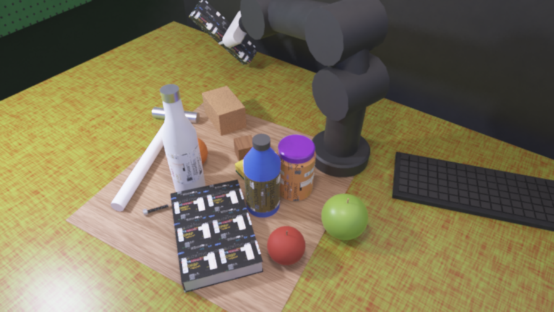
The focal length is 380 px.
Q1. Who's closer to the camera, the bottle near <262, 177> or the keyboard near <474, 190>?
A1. the bottle

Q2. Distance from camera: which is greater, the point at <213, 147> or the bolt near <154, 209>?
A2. the point at <213, 147>

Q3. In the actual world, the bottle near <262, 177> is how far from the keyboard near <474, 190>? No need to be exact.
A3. 43 cm

